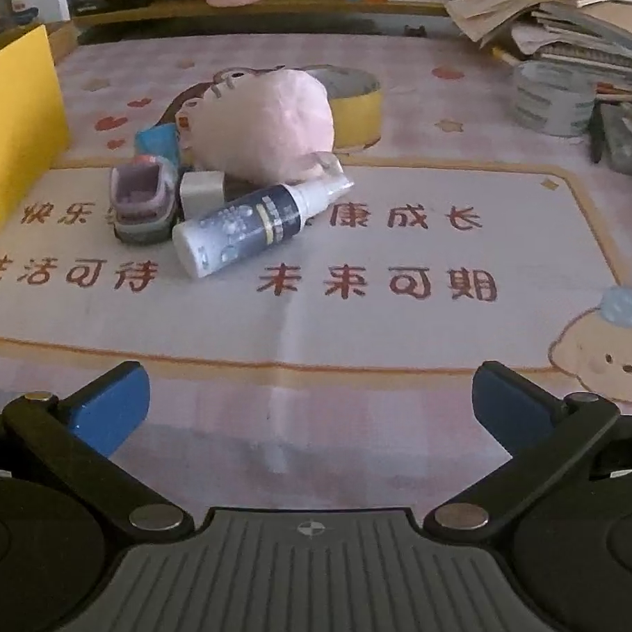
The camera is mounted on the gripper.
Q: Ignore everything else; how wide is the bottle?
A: ~3.4 centimetres
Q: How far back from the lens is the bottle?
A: ~29.6 centimetres
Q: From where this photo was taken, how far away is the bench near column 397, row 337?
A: ~26.0 centimetres
